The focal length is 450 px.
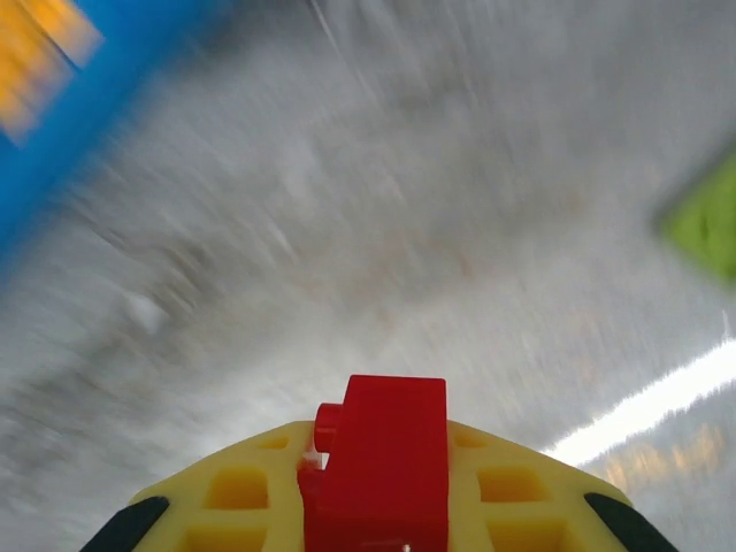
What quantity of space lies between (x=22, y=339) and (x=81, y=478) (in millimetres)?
104

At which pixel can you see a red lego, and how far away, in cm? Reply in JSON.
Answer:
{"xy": [385, 454], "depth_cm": 6.6}

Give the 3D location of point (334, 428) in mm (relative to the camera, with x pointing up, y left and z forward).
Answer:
(-27, 6, 79)

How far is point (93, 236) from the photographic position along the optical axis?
27.4 centimetres

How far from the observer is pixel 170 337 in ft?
0.859

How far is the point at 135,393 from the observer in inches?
10.88

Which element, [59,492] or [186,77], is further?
[59,492]

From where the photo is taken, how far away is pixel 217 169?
0.239 metres

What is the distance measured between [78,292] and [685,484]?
0.338 m

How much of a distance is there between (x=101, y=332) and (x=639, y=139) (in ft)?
1.007

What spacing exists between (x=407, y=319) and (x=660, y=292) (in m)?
0.105

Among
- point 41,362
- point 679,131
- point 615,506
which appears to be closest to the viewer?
point 615,506

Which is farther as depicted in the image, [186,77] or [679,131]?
[186,77]

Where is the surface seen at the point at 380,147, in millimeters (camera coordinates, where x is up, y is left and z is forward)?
(60, -5, 208)

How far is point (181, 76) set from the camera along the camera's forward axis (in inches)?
9.46

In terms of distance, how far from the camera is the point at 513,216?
19.2 centimetres

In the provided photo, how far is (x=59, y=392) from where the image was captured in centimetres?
30.0

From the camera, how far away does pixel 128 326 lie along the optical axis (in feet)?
0.893
